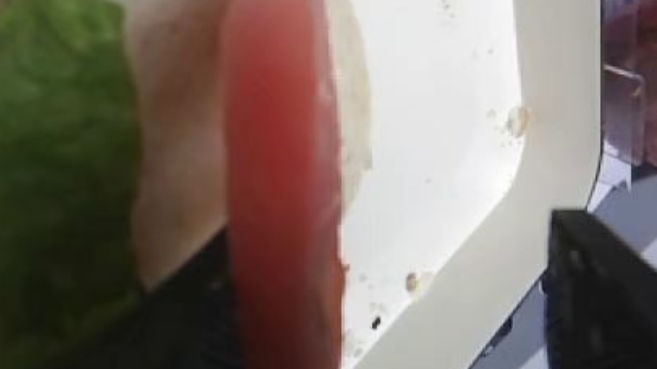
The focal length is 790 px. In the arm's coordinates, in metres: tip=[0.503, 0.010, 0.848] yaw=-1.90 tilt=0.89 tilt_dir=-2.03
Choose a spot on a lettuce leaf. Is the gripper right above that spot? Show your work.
Lettuce leaf: at (21, 274)
Going straight down, the gripper lands at: (228, 167)
Gap right in the picture: about -0.041 m
Gap up in the picture: about 0.005 m (measured parallel to the ground, though from here the point appears below the landing spot)
Picture right, in the arm's axes = (cos(yaw), sin(yaw)) = (cos(-1.90), sin(-1.90)) = (-0.323, -0.946)
Picture up, in the arm's axes = (-sin(yaw), cos(yaw)) = (0.946, -0.323)
Move = gap right * picture right + gap up * picture up = -0.041 * (-0.323, -0.946) + 0.005 * (0.946, -0.323) = (0.018, 0.037) m
Target = tip + move = (0.503, 0.010) + (0.018, 0.037) = (0.521, 0.047) m
Distance to move = sqrt(0.018^2 + 0.037^2) = 0.041 m
Lined up (within 0.02 m)? 0.041 >= 0.02, so no
